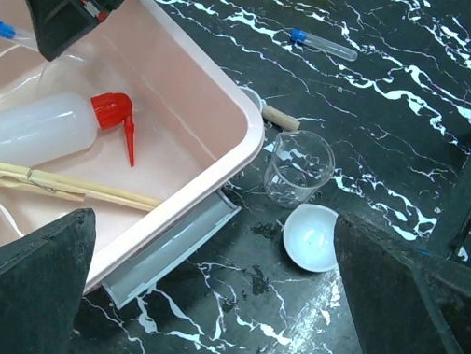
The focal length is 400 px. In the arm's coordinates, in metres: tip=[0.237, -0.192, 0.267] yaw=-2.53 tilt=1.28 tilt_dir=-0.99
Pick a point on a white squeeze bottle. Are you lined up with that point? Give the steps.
White squeeze bottle: at (35, 133)
Where the gripper would land if it went straight down: (195, 293)
Gap right in the image ~ -0.154 m
Gap up in the image ~ 0.137 m
Image right, in the arm's axes = (cos(yaw), sin(yaw)) = (cos(-2.53), sin(-2.53)) = (-0.819, -0.574)
Image up, in the arm's axes = (-sin(yaw), cos(yaw)) = (0.574, -0.819)
Move = gap right * image right + gap up * image up = -0.154 * (-0.819, -0.574) + 0.137 * (0.574, -0.819) = (0.205, -0.024) m
Target = tip + move = (0.237, -0.192) + (0.205, -0.024) = (0.442, -0.216) m
Length of the move = sqrt(0.205**2 + (-0.024)**2) = 0.206 m
Lined up (within 0.02 m)? 0.206 >= 0.02, so no
